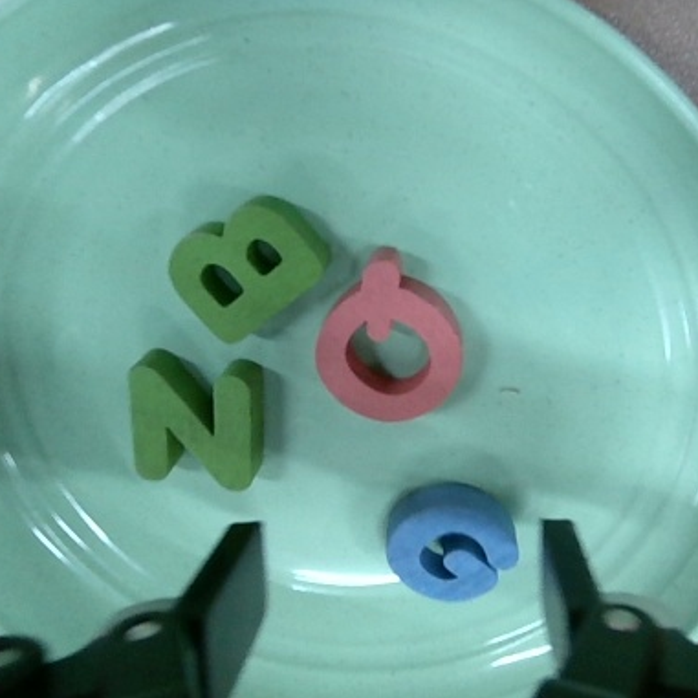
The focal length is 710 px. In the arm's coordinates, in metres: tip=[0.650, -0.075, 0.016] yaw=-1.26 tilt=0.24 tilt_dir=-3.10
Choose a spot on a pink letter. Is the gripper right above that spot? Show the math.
Pink letter: pixel (387, 341)
Where the gripper would land: (405, 525)
Gap right in the image ≈ -0.003 m
Gap up in the image ≈ 0.047 m
Image right, in the arm's axes = (cos(yaw), sin(yaw)) = (cos(-1.26), sin(-1.26)) = (0.306, -0.952)
Image up, in the arm's axes = (-sin(yaw), cos(yaw)) = (0.952, 0.306)
Move = gap right × image right + gap up × image up = -0.003 × (0.306, -0.952) + 0.047 × (0.952, 0.306) = (0.044, 0.017) m
New position = tip + move = (0.650, -0.075) + (0.044, 0.017) = (0.694, -0.058) m
Length of the move = √(0.044² + 0.017²) = 0.047 m
Lined up (within 0.02 m)? 0.047 ≥ 0.02, so no
